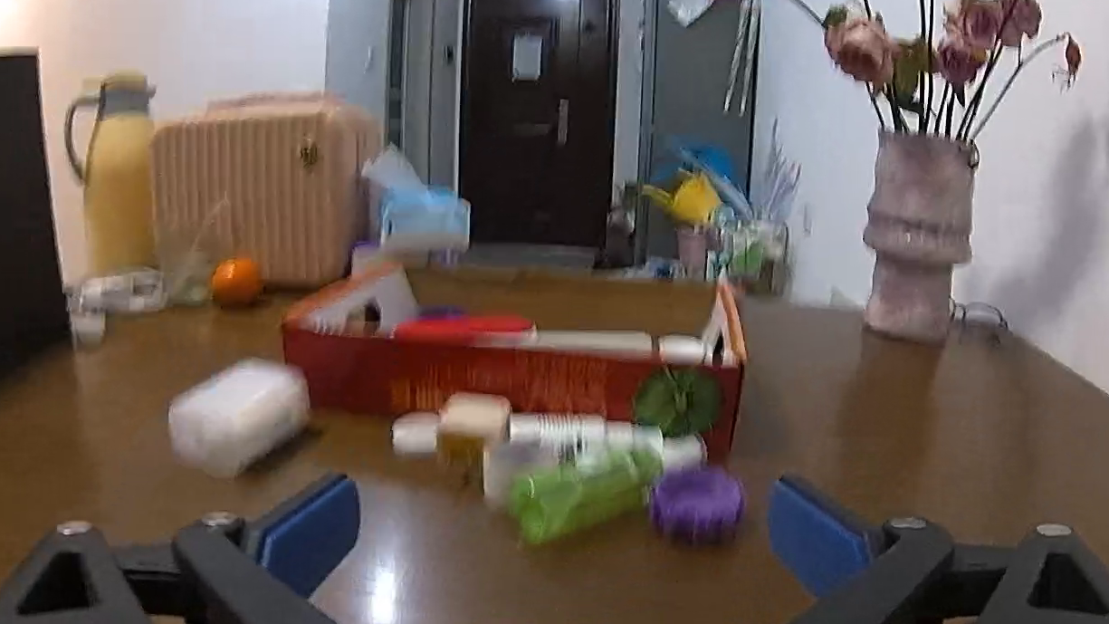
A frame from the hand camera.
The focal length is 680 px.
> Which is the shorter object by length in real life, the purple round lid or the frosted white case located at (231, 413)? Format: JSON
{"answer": "purple round lid"}
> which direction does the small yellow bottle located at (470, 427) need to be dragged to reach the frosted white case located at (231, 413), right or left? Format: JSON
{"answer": "left"}
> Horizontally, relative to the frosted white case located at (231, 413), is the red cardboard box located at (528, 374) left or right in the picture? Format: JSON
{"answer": "right"}
